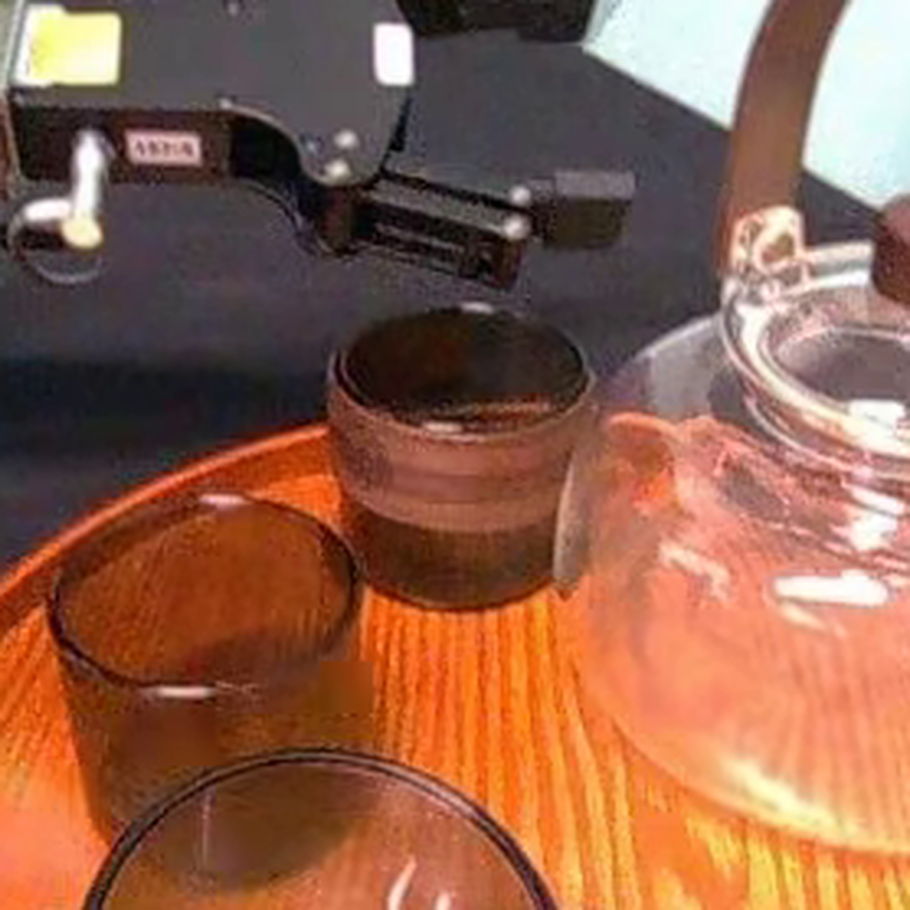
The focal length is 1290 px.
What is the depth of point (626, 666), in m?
0.282
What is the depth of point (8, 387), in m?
0.469
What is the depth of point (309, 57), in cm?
31.4
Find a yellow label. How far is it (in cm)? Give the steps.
Location: (76, 47)
Edges: (27, 45), (119, 45)
Size in the image = 119 - 27 = 92 px
Real size ≈ 2.2 cm
Distance from the camera = focal length · real size / size in the image = 1290 · 2.2 / 92 = 30.8 cm
